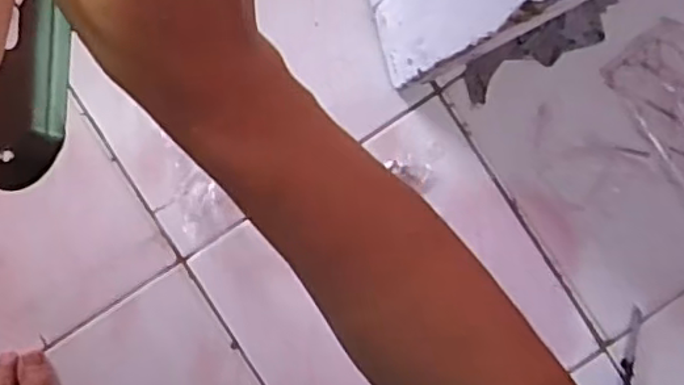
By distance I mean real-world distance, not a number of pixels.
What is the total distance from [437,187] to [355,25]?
179 millimetres

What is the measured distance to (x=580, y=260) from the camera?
78.3 cm

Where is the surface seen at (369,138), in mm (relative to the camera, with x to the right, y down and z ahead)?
(23, -54, 762)

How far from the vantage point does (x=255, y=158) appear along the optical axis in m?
0.303

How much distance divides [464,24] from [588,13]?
0.259 meters

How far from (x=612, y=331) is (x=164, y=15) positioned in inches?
25.97

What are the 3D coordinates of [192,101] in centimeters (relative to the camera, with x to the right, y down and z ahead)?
(-5.9, -3.5, 28.1)

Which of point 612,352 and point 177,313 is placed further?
point 612,352

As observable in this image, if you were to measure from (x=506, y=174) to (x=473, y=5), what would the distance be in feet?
0.866

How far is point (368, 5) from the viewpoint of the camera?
2.439ft

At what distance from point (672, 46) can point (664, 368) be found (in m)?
0.316

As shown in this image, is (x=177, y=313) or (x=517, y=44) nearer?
(x=177, y=313)

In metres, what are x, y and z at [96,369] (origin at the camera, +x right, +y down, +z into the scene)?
(-0.234, 0.169, 0.673)

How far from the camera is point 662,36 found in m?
0.795

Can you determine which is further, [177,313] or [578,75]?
[578,75]

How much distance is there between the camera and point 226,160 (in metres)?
0.303

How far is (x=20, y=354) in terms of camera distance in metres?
0.648

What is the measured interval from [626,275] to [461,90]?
0.246m

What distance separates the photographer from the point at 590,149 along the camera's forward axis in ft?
2.567

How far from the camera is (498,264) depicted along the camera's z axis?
0.758 m

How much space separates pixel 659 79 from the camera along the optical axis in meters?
0.798
